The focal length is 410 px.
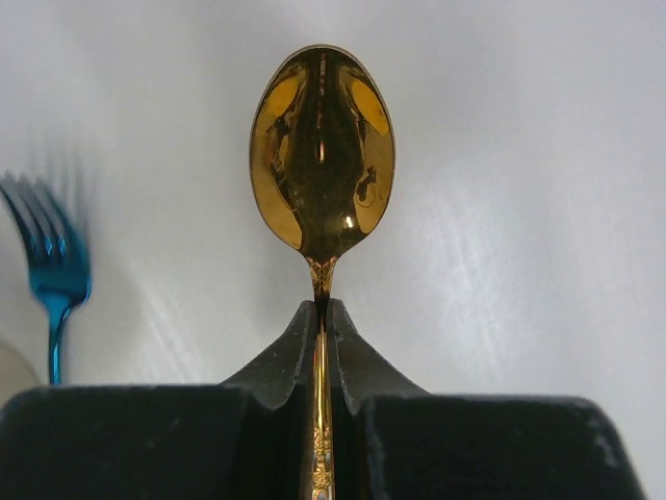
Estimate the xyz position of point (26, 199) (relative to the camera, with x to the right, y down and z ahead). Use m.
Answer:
(-0.115, -0.020, 0.152)

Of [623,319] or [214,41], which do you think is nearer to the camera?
[214,41]

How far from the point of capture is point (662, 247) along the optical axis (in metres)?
0.157

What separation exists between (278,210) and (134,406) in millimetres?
93

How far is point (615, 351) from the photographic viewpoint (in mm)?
168

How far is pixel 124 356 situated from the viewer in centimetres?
16.7

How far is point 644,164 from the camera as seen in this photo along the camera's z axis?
0.150 meters

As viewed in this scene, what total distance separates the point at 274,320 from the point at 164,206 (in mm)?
60

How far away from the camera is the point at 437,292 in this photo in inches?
6.35

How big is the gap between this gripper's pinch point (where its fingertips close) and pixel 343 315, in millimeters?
22

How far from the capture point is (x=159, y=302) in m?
0.162

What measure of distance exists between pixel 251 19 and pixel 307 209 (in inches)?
2.82

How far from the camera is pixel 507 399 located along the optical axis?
3.4cm

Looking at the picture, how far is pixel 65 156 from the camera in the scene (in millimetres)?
148

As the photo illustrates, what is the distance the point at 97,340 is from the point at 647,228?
223 mm

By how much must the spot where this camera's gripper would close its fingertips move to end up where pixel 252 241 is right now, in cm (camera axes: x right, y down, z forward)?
(-2.7, -2.5, 0.7)

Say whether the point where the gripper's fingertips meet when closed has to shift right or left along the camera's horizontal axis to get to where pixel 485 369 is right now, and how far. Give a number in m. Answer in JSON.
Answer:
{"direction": "right", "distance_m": 0.067}

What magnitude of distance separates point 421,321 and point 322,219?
0.225ft

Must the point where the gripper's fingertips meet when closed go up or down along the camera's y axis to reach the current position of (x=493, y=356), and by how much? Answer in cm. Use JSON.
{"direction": "down", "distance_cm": 2.3}

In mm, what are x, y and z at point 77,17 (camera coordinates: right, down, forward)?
(-87, -81, 137)

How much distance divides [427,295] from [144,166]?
0.387 ft

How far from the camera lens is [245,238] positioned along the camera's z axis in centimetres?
15.6

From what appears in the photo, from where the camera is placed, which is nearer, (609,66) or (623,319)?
(609,66)

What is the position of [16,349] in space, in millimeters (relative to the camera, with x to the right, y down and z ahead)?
(-131, 40, 166)

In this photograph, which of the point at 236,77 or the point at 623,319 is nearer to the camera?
the point at 236,77
